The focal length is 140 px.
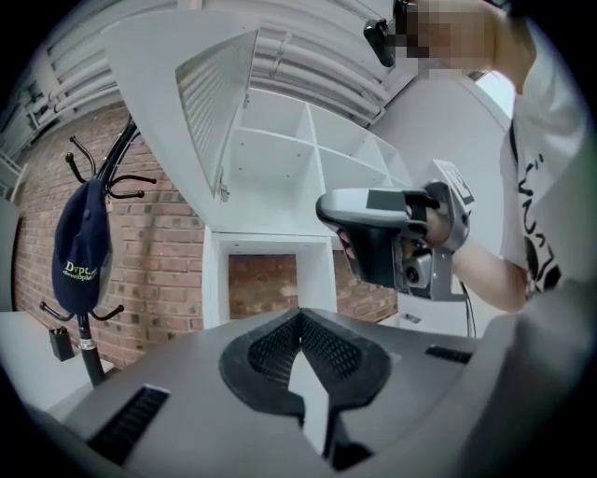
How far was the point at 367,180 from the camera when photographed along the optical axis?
2.081 ft

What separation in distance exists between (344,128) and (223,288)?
0.91 metres

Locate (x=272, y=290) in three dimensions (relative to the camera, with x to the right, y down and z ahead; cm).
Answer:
(-10.8, 22.3, 57.0)

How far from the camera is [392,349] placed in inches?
1.71

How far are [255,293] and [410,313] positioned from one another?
91.0cm

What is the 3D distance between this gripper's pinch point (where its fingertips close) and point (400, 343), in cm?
7.4

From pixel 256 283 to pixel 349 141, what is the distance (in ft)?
3.02

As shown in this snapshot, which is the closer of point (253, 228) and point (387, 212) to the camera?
point (387, 212)

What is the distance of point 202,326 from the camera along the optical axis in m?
0.43

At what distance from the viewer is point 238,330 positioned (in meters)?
0.06

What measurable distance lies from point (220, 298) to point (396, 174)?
3.728 ft

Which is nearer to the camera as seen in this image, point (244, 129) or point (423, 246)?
point (423, 246)

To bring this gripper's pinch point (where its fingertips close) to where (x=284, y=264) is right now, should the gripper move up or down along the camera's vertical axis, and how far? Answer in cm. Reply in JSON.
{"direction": "down", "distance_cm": 6.4}

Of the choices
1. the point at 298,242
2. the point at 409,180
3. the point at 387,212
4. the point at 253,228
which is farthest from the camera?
the point at 409,180

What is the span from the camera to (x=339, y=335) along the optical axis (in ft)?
0.21

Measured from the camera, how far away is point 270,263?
59.1 centimetres

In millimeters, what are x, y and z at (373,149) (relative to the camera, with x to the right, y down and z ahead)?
(416, -489, 651)

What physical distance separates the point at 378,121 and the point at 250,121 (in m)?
1.50

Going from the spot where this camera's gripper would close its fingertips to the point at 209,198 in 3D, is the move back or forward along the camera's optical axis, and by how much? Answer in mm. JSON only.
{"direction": "forward", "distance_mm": 94}

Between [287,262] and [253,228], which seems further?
[287,262]

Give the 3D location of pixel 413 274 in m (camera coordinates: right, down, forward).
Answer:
(0.114, 0.036, 0.114)

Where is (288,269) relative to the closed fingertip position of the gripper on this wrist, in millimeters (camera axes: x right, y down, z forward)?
(-51, 85, 506)

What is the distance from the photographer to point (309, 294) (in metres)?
0.44

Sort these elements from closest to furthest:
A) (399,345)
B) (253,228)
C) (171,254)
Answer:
1. (399,345)
2. (253,228)
3. (171,254)

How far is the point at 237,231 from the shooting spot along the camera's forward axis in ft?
0.92

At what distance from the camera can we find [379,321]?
752 millimetres

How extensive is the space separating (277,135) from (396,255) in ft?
1.50
